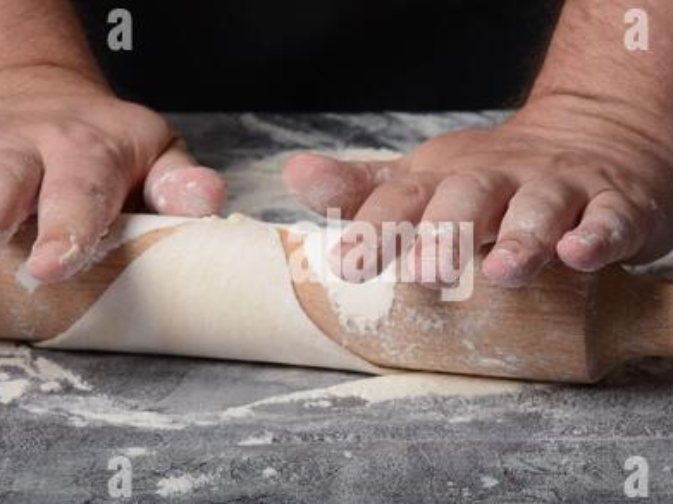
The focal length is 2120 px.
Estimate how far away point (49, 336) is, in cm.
97.4
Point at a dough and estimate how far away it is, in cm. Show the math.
Pixel: (207, 300)
Edges: (38, 344), (382, 372)
Size in pixels = √((382 - 38)² + (372 - 344)²) = 345 px
Real size ≈ 15.5 cm
Depth = focal length × real size / size in pixels = 2120 × 15.5 / 345 = 95.2 cm
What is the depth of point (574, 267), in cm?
89.1
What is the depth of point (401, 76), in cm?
133.1
